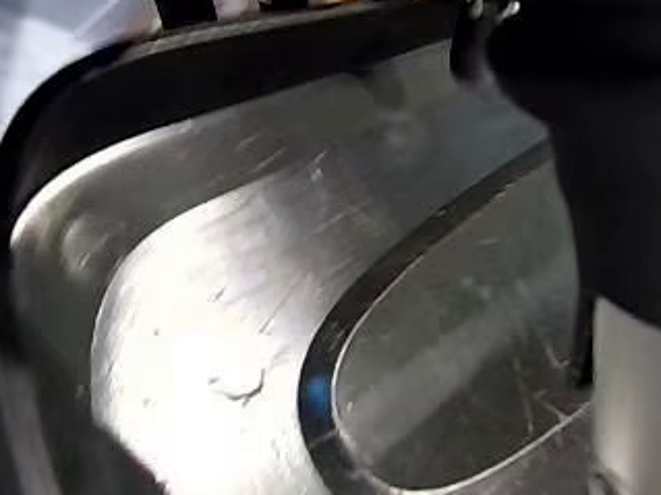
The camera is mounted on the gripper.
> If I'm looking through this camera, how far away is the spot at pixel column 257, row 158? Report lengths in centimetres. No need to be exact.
The spot at pixel column 257, row 158 sits about 15 centimetres away.
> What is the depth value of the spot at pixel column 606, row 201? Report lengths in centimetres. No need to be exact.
Its depth is about 6 centimetres.
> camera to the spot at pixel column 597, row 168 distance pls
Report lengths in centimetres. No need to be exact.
I'd say 6 centimetres.
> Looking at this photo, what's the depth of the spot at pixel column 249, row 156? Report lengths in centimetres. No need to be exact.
Roughly 15 centimetres from the viewpoint.
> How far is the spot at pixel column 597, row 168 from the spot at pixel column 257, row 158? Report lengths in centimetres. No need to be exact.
About 10 centimetres.
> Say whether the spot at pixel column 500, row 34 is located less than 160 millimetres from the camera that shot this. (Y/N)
Y
